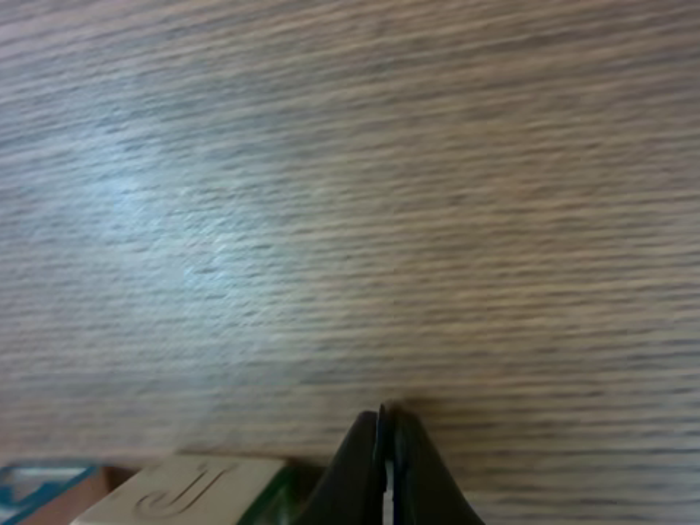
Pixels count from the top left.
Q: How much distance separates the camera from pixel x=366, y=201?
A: ~0.098 m
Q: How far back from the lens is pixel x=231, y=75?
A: ~0.104 m
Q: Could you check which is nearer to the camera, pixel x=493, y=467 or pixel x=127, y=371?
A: Pixel x=493, y=467
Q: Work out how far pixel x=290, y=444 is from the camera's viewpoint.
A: ~0.107 m
